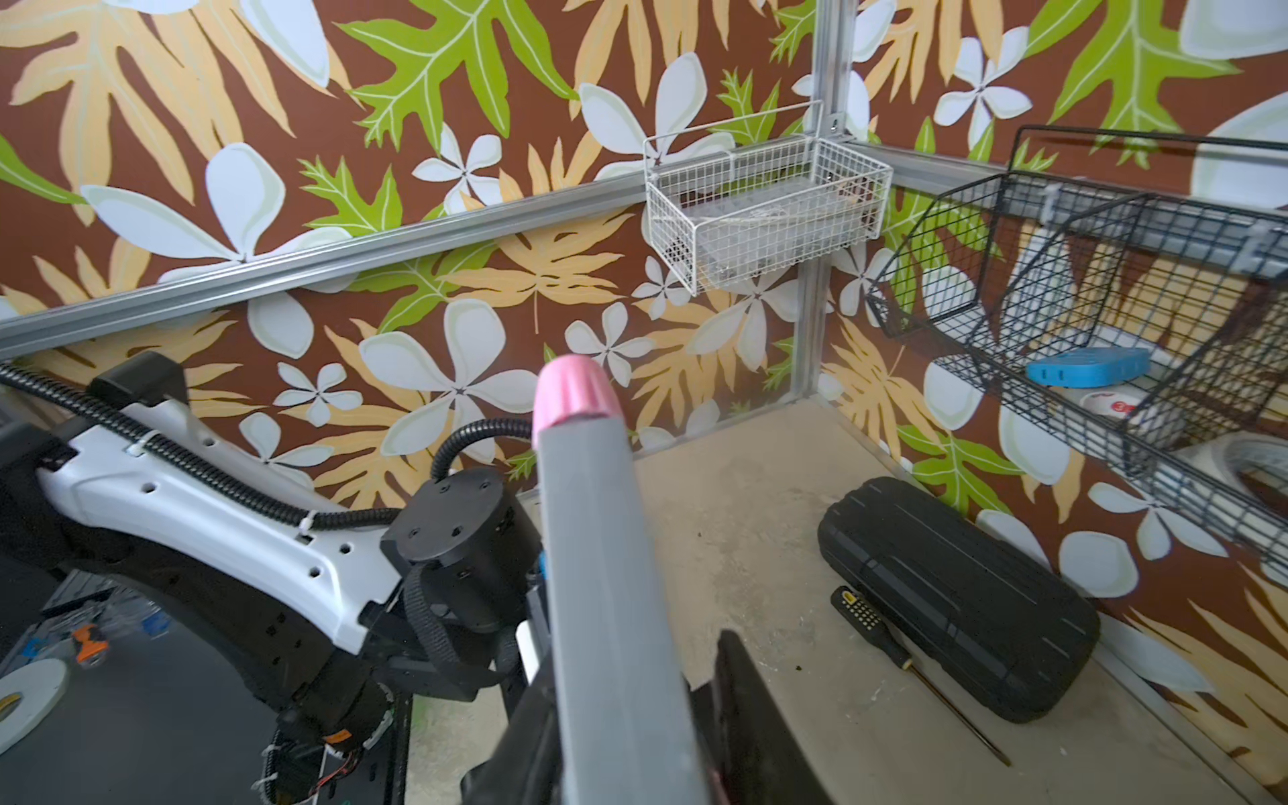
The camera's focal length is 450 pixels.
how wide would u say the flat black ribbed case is 0.143 m
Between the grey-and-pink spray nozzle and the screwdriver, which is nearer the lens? the grey-and-pink spray nozzle
